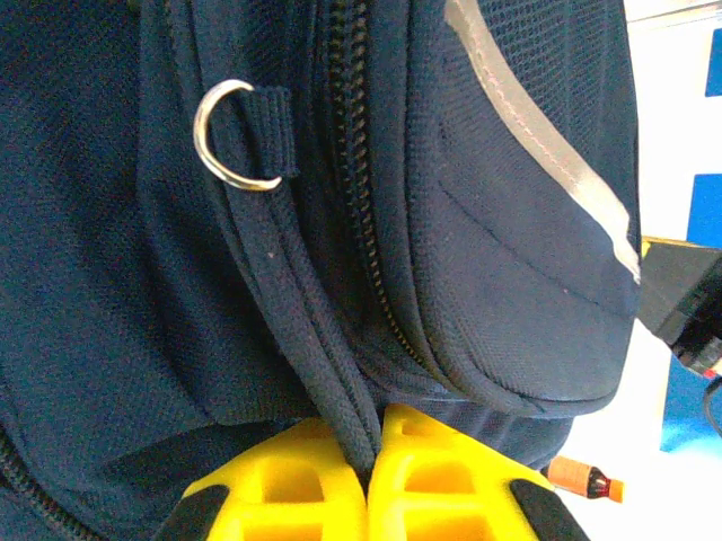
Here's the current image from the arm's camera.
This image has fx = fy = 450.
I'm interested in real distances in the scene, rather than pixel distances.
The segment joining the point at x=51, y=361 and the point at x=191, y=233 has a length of 3.5 cm.
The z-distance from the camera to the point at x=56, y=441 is 8.1 cm.
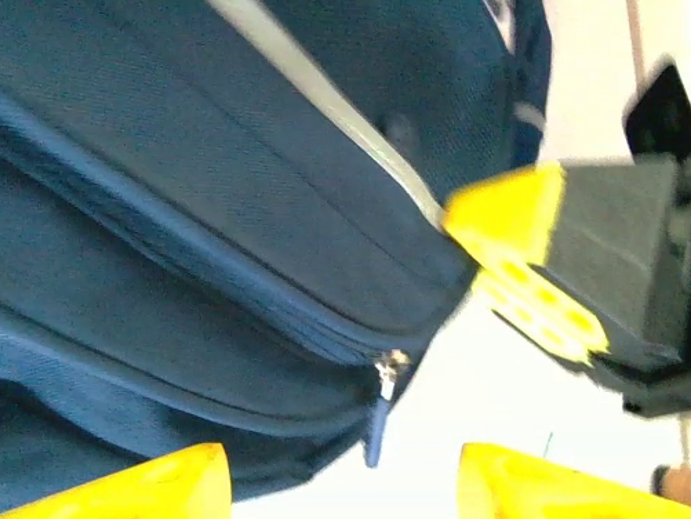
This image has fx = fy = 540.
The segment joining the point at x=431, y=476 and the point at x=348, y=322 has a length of 22.6 cm.
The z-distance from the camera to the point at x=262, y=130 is 13.9 cm.
